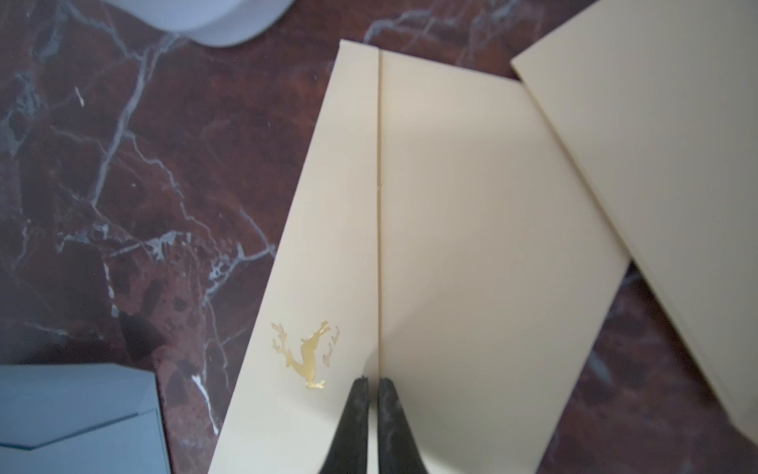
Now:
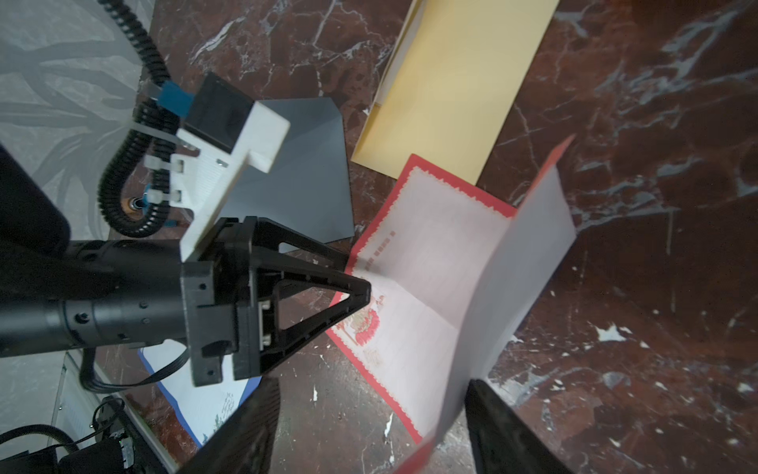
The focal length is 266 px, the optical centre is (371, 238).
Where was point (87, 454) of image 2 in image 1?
out of view
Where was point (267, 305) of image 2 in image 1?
moved
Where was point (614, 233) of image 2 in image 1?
out of view
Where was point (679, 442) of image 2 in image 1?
out of view
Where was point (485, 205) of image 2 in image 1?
out of view
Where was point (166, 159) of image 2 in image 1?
out of view
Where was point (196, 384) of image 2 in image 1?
out of view
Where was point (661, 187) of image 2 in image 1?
out of view
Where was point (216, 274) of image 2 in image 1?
out of view
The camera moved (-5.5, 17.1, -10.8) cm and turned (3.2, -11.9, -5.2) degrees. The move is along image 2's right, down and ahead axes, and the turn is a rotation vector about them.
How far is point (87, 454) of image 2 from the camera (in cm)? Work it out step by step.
In image 1: out of view, so can't triangulate
Depth: about 35.6 cm
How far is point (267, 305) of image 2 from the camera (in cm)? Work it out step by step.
In image 1: it moved, so can't triangulate
Depth: about 14.3 cm
